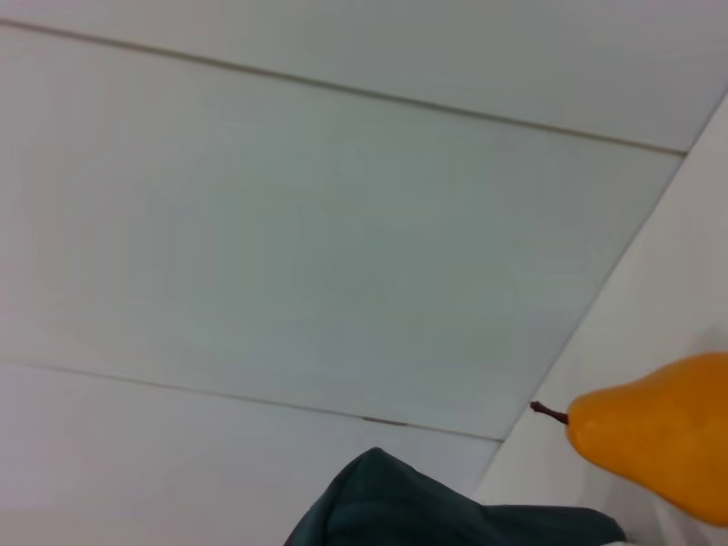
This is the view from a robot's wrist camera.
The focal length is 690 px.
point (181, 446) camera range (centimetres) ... 78.5
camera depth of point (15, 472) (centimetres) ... 88.0
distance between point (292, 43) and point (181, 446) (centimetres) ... 53.1
